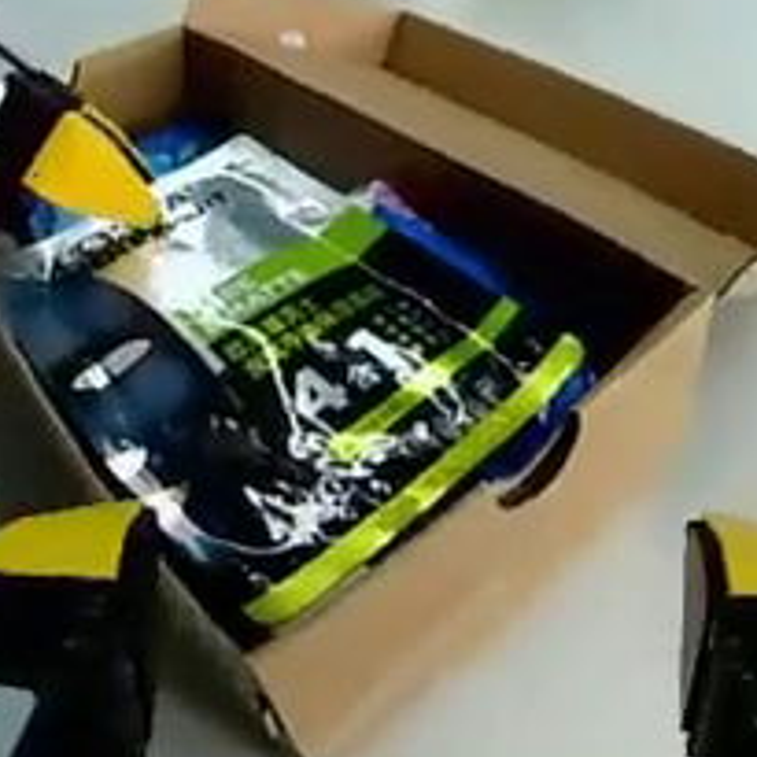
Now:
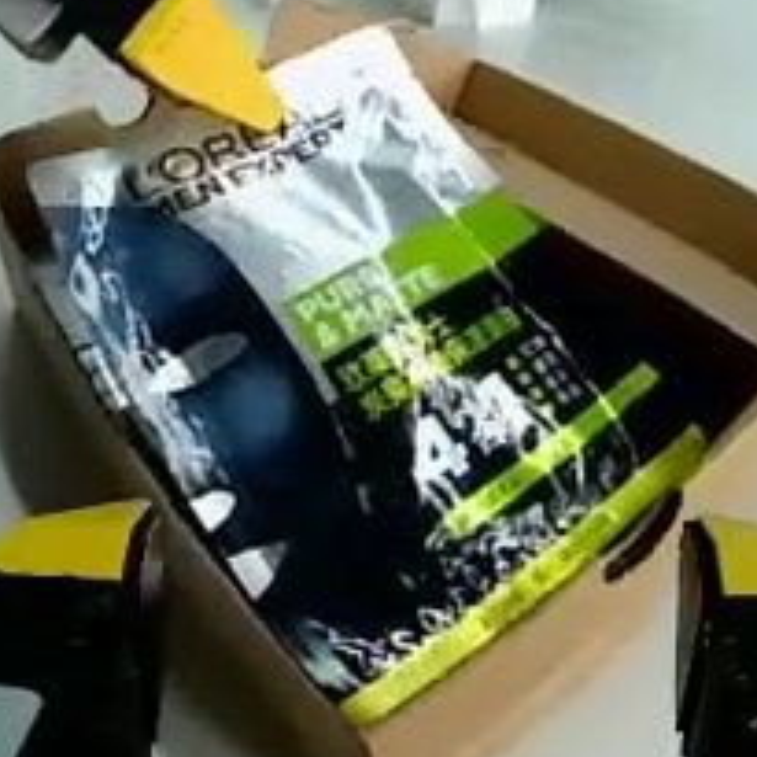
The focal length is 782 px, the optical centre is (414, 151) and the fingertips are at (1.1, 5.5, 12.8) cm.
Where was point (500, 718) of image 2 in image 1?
[413, 649]
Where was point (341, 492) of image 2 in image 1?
[234, 436]
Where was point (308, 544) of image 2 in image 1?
[206, 481]
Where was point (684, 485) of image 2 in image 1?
[581, 407]
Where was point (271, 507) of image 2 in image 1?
[175, 456]
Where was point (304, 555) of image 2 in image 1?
[203, 490]
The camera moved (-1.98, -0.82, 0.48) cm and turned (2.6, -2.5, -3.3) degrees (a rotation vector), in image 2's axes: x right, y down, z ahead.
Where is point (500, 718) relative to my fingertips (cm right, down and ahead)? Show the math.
In image 1: (413, 649)
Lens distortion: too large to triangulate
Depth by eye ~ 14.4 cm
Right of the camera ~ 2.0 cm
Down from the camera ~ 13.0 cm
Offset = (right, down, depth) - fingertips = (2.0, 13.0, 14.4) - (1.1, 5.5, 12.8) = (0.9, 7.5, 1.6) cm
Between the fingers? no
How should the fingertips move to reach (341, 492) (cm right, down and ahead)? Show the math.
In image 1: (234, 436)
Lens distortion: too large to triangulate
Depth by eye ~ 16.9 cm
Right of the camera ~ -1.7 cm
Down from the camera ~ 7.9 cm
Offset = (right, down, depth) - fingertips = (-1.7, 7.9, 16.9) - (1.1, 5.5, 12.8) = (-2.8, 2.4, 4.1) cm
Between the fingers? no
